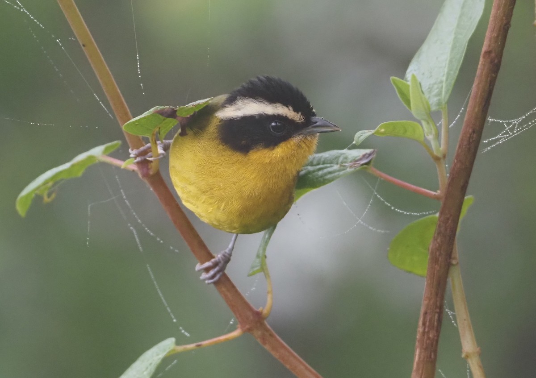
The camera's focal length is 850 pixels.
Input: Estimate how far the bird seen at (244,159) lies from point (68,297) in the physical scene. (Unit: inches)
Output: 6.1 in.
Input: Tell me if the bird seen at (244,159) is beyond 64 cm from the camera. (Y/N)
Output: N.
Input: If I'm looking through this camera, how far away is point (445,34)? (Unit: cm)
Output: 24.3 cm.
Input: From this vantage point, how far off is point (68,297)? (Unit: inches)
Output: 17.2 in.
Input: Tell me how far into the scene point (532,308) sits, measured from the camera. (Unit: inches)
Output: 17.2 in.
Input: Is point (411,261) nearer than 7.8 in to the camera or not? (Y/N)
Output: N.
